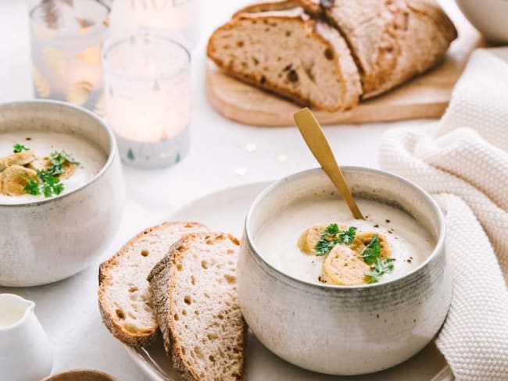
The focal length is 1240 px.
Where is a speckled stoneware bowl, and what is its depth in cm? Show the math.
Pixel: (337, 308)
Edge pixels: (238, 292), (451, 283)
Size in the image = √((451 − 238)² + (292 − 283)²) = 213 px
Actual size ≈ 12.9 cm
Distance from the camera = focal length × actual size ÷ size in the image = 1240 × 12.9 ÷ 213 = 75.1 cm
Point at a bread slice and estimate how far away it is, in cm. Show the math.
Pixel: (288, 58)
Edge pixels: (215, 31), (360, 84)
Size in the image = √((360 − 215)² + (84 − 31)²) = 154 px
Actual size ≈ 13.1 cm
Distance from the camera = focal length × actual size ÷ size in the image = 1240 × 13.1 ÷ 154 = 105.5 cm
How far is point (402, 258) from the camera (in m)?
0.786
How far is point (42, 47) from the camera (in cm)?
101.2
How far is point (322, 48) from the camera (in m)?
1.021
